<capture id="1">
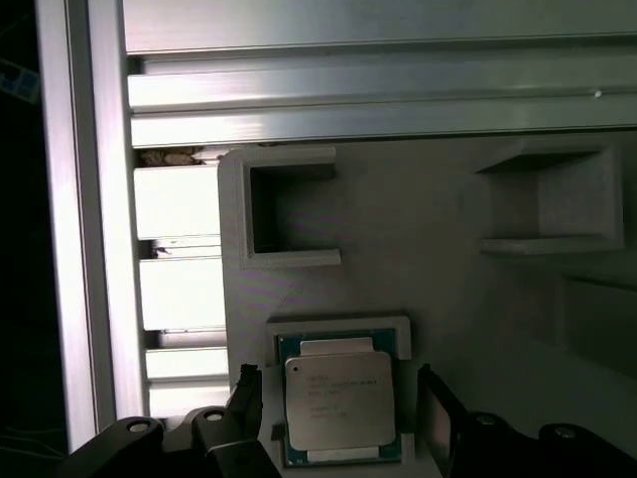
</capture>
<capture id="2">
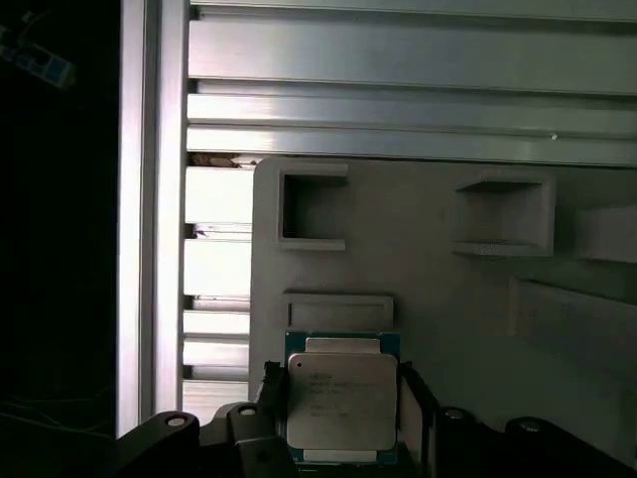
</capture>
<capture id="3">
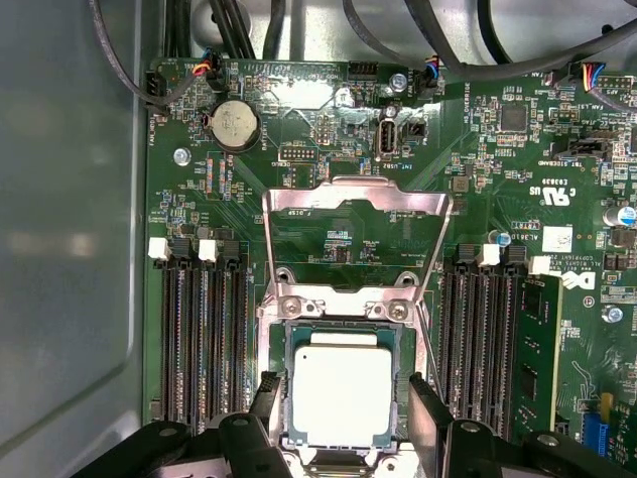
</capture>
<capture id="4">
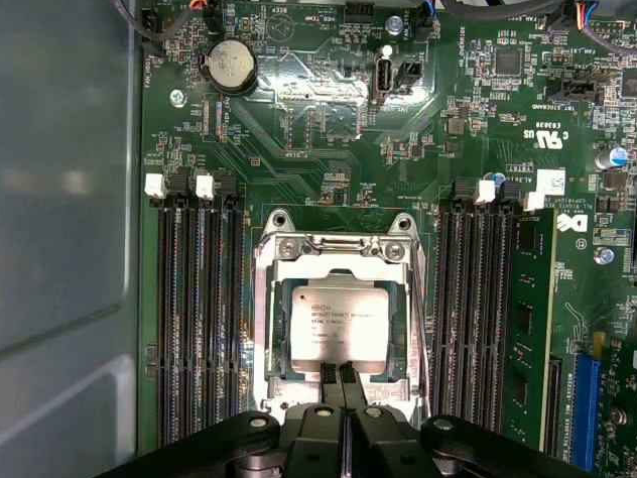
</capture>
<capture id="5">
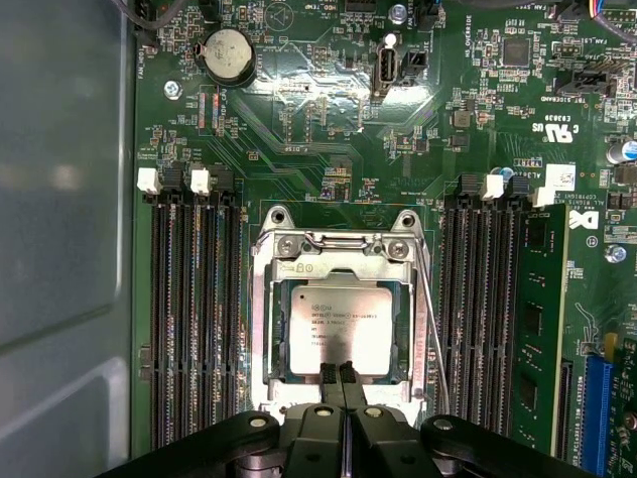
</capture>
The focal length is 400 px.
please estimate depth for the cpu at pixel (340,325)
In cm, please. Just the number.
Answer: 16.7
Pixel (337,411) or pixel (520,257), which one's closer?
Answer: pixel (337,411)
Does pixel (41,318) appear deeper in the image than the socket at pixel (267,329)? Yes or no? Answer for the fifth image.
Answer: No
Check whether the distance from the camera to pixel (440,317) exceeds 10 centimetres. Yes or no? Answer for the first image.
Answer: Yes
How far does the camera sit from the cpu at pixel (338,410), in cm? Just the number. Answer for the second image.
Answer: 15.0
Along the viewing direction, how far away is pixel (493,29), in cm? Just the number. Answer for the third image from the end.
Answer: 17.8
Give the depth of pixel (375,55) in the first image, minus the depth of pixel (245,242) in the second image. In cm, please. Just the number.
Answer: -4.5
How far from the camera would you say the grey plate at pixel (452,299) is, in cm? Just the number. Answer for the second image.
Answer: 21.6
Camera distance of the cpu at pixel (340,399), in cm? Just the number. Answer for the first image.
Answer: 15.4
